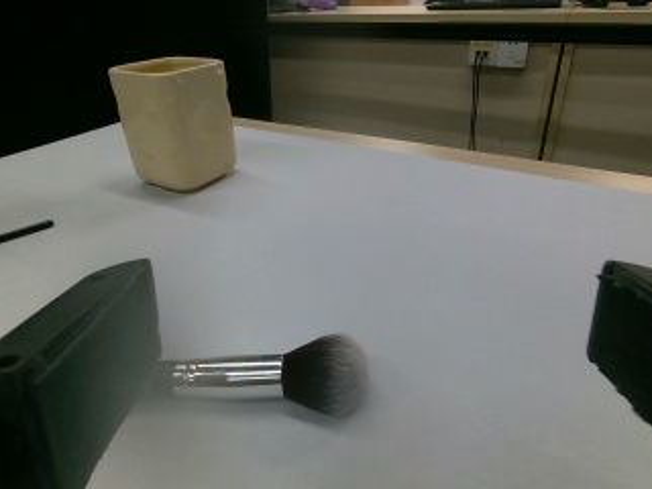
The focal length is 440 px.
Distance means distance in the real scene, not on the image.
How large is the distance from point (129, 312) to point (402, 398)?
0.16 meters

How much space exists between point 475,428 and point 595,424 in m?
0.05

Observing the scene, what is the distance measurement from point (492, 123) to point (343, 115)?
540 mm

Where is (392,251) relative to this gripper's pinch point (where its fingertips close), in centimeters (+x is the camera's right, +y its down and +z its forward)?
(3.7, -0.1, 20.1)

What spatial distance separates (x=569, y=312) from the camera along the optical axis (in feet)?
0.82

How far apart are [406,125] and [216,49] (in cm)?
70.2

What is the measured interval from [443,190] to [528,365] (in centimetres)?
21.3

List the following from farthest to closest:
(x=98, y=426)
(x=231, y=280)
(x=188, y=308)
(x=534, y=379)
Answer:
(x=231, y=280) > (x=188, y=308) > (x=534, y=379) > (x=98, y=426)

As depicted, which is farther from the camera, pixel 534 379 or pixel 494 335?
pixel 494 335

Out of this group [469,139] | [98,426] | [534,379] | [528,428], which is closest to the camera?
[98,426]

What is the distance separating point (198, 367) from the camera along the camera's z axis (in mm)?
206

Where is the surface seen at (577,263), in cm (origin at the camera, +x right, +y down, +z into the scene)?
(16.6, 1.3, 28.8)

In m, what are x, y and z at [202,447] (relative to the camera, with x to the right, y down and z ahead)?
(-0.052, 0.086, 0.188)

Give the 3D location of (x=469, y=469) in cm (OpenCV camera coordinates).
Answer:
(5.7, 8.9, 17.3)

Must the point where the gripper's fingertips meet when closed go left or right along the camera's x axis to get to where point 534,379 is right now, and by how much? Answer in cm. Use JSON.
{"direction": "right", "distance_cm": 8.9}

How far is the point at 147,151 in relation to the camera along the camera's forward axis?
408mm

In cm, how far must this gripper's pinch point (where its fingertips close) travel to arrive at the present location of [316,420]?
11.2

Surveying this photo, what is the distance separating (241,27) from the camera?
126.7 centimetres

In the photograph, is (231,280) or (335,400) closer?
(335,400)

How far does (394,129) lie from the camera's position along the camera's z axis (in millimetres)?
1607

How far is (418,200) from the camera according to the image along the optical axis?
38.3 cm

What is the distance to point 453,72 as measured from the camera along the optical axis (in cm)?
141.4

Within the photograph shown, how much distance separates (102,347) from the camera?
0.07 m

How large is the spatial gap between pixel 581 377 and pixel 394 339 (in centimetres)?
9.1

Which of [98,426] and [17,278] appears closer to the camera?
[98,426]

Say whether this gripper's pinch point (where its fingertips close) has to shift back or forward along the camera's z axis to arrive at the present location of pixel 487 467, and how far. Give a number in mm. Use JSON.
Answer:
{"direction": "forward", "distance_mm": 61}

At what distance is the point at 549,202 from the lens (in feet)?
1.21
